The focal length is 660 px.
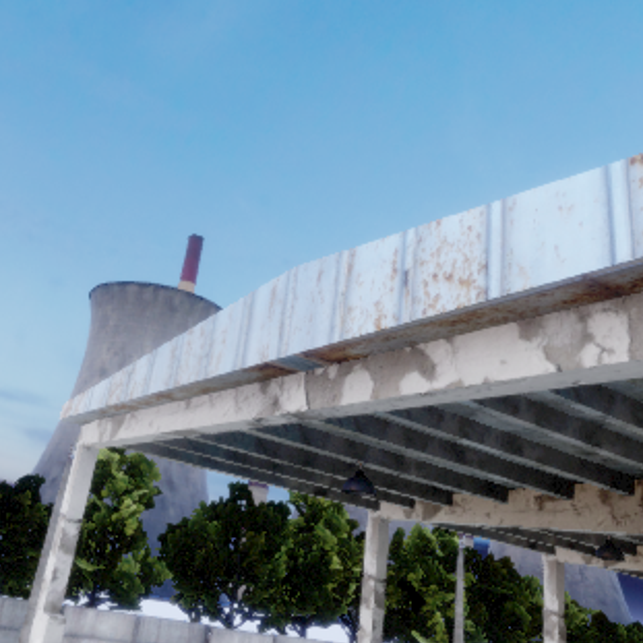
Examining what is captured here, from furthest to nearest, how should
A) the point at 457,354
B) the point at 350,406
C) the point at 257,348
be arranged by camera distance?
1. the point at 257,348
2. the point at 350,406
3. the point at 457,354

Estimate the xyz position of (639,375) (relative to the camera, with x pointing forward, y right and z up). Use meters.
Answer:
(4.38, 1.85, -0.30)

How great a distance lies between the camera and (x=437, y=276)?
16.4 ft

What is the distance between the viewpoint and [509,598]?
42.2 metres

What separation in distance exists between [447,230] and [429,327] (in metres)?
0.73

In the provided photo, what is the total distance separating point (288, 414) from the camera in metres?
6.74

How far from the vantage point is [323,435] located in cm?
1065

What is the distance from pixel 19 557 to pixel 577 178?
81.9ft

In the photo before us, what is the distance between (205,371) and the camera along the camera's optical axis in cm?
752

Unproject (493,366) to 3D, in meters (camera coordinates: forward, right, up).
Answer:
(4.90, 1.14, -0.30)

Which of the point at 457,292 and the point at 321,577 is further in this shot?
the point at 321,577

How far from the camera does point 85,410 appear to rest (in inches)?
418

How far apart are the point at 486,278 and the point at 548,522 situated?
8870 mm

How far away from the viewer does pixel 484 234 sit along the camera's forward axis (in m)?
4.77

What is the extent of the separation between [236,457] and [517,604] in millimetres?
33007

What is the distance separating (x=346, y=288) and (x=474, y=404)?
8.99 ft

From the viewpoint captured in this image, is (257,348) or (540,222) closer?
(540,222)

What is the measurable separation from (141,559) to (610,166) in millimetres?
28004

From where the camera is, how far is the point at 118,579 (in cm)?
2734

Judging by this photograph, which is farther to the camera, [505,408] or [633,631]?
[633,631]

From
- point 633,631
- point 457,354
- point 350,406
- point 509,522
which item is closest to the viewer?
point 457,354

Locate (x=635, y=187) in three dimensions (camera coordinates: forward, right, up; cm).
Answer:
(399, 169, 76)

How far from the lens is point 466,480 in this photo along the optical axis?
1241 cm
